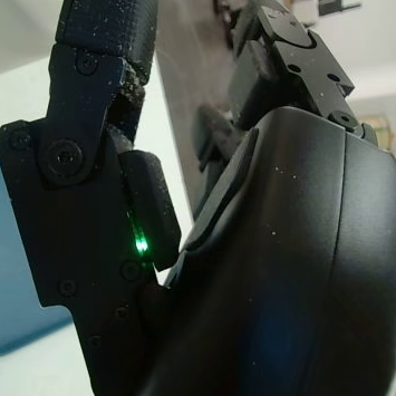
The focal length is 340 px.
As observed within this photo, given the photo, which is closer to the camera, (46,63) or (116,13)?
(116,13)

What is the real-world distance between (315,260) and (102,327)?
4.7 centimetres

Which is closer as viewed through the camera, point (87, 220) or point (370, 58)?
point (87, 220)

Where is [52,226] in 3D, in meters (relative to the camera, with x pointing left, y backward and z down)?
(0.032, -0.073, 0.006)

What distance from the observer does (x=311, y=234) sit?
6.5 cm

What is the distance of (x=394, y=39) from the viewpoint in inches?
107.26

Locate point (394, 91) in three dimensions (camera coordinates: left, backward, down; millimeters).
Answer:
(-1497, -2660, -821)

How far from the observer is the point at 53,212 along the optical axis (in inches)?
2.85

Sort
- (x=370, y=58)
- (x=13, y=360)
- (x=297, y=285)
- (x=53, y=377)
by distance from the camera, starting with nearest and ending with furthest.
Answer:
1. (x=297, y=285)
2. (x=13, y=360)
3. (x=53, y=377)
4. (x=370, y=58)

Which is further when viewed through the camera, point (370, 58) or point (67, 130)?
point (370, 58)

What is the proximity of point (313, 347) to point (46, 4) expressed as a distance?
0.15 m

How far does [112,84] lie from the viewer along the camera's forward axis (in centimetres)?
7.2

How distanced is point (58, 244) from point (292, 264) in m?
0.05

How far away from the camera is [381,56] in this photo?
2772mm

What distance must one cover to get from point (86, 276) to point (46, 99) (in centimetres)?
30.5

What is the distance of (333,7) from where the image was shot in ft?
8.85

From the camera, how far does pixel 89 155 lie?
7.2 cm

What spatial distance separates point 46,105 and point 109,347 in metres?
0.31

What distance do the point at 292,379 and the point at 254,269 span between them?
0.02 metres

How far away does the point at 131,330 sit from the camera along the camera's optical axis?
73 millimetres

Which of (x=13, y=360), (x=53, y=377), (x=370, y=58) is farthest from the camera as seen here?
(x=370, y=58)

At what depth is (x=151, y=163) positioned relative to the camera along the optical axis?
0.08 m

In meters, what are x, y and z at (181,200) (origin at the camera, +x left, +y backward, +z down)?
(0.033, -0.644, 0.004)
